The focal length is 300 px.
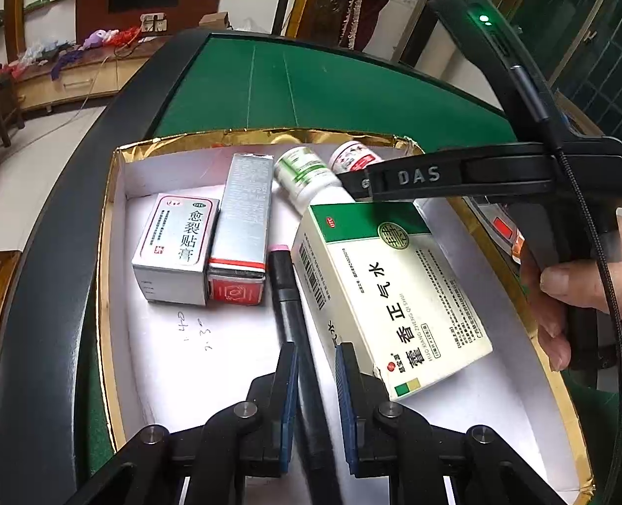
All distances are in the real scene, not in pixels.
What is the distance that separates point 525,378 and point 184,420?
20.7cm

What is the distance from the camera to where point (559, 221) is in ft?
0.29

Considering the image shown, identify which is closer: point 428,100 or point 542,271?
point 542,271

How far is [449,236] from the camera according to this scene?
0.21 metres

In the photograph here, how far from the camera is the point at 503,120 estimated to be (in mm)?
613

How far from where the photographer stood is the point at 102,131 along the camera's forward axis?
0.698 ft

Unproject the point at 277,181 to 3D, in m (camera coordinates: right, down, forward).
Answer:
(-0.022, -0.048, 0.201)

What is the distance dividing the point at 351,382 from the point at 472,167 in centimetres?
8.7

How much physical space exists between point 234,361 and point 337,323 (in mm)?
53

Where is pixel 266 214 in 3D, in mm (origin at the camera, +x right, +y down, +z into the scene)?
(-24, -20, 163)

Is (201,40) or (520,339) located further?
(201,40)

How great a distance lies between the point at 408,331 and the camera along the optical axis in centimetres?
12.3

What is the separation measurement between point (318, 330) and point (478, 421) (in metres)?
0.12

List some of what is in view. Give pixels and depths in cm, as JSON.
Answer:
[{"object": "gold-rimmed white box", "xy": [111, 234], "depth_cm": 13.0}, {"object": "large green-white carton", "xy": [388, 294], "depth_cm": 13.2}]

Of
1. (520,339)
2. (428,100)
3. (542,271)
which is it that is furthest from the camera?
(428,100)

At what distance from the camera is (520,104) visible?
0.286 ft

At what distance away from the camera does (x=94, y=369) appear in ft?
0.38

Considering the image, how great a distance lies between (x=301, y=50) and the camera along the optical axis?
469 millimetres
